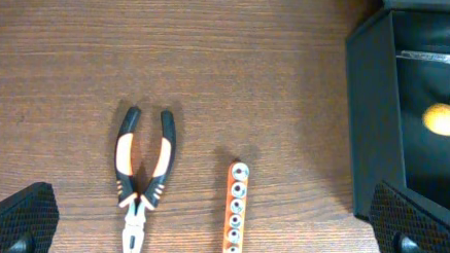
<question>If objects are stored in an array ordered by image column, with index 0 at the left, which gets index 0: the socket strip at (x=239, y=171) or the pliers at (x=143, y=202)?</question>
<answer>the pliers</answer>
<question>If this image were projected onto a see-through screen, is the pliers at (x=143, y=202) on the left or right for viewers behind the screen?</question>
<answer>right</answer>
